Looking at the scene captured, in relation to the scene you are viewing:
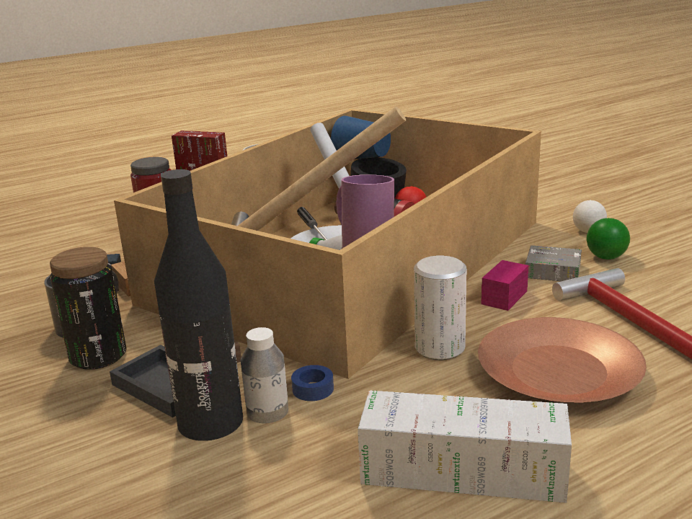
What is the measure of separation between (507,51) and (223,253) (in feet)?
7.510

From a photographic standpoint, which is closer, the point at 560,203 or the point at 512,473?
the point at 512,473

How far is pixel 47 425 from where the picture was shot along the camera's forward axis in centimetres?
92.6

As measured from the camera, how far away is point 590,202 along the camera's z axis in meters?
1.353

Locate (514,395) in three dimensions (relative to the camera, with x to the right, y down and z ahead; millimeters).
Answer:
(200, 162, 938)

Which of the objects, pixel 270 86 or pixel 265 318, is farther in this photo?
pixel 270 86

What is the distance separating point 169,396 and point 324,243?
1.154ft

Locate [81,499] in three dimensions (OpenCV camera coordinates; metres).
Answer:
(-0.270, 0.245, 0.805)

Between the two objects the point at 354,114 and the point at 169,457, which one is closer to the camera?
the point at 169,457

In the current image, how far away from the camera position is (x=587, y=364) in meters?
0.985

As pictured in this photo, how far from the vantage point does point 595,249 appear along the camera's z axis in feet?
4.105

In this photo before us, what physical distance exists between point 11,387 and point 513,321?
2.154 feet

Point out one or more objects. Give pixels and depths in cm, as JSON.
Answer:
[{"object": "box", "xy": [553, 263], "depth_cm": 120.5}, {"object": "ball", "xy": [608, 238], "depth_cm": 123.4}]

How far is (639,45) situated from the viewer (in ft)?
9.900

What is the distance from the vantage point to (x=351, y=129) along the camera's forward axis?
146.9cm

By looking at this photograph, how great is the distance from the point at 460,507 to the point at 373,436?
0.109 metres

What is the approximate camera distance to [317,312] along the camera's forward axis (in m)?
0.976

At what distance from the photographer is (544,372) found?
3.192 feet
